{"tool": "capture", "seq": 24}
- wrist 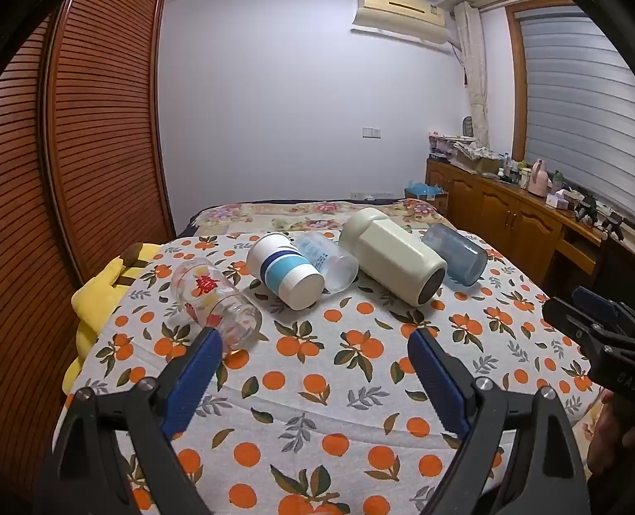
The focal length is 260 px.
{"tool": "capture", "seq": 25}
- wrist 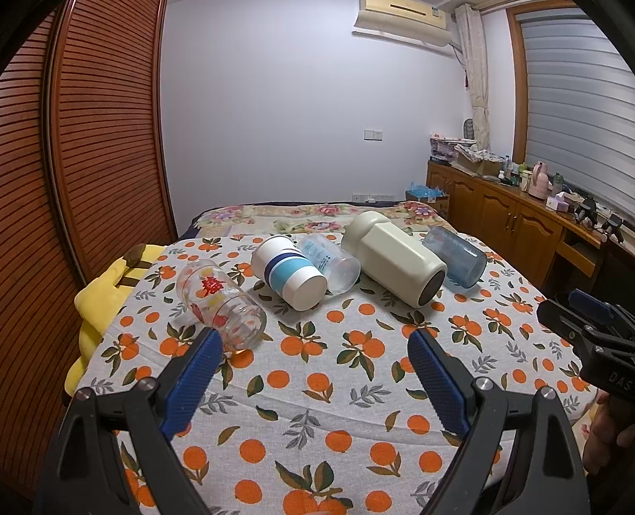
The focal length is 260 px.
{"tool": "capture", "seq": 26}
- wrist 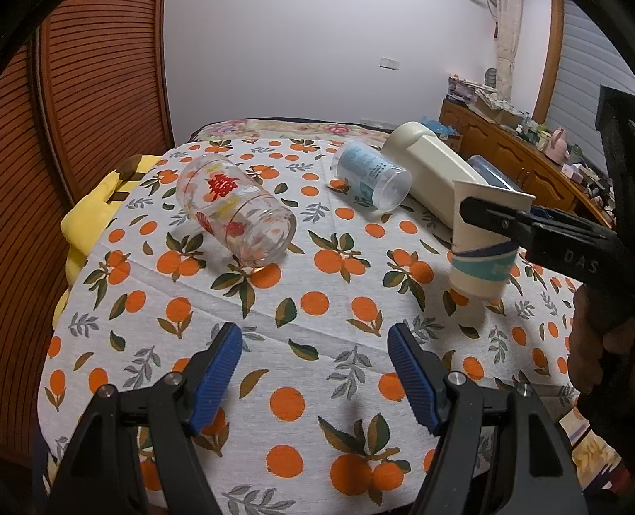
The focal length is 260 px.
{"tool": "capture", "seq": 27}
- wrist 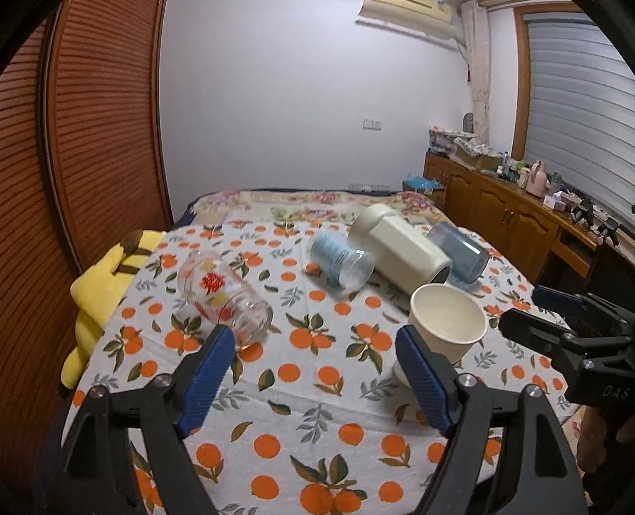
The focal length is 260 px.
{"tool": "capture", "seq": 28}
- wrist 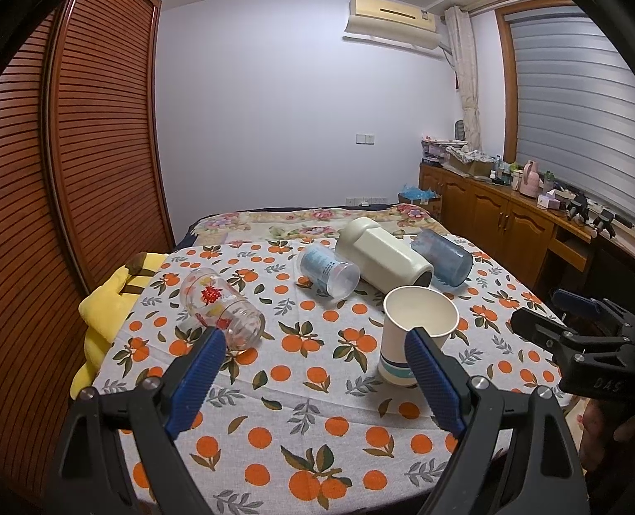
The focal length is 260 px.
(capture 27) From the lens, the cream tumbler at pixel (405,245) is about 30.0 cm away.
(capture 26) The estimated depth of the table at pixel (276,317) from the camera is 17.1 cm.
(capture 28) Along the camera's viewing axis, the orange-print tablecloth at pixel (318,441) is 17.2 cm out.
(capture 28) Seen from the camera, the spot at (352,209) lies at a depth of 155.4 cm.
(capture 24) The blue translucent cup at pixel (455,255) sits 33.0 cm from the camera.
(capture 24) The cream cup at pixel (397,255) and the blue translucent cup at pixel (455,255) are 11.5 cm apart.
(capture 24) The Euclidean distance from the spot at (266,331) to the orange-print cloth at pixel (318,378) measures 8.0 cm.
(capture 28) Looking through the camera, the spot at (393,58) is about 171.7 cm away.
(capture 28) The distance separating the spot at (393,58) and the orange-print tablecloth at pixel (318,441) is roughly 260.5 cm.
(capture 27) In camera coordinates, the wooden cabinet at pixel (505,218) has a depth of 129.6 cm.
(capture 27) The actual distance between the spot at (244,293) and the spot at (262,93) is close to 204.0 cm.
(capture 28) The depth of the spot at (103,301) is 40.3 cm.
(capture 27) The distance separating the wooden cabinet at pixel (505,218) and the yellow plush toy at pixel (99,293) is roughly 191.3 cm.
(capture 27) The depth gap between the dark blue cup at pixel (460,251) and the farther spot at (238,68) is 121.4 cm.
